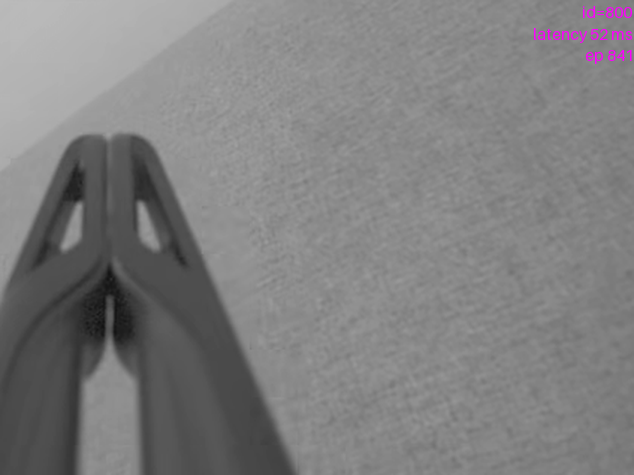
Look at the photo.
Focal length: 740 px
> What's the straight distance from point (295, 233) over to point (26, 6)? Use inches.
Approximately 18.3 inches
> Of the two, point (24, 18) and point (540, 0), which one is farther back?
Point (24, 18)
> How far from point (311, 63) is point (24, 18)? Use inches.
Approximately 15.7 inches
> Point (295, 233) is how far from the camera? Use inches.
Approximately 11.6 inches
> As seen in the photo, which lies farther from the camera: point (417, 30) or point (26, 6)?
Point (26, 6)
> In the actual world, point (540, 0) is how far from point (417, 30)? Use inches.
Approximately 2.0 inches
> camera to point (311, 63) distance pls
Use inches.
Approximately 14.1 inches
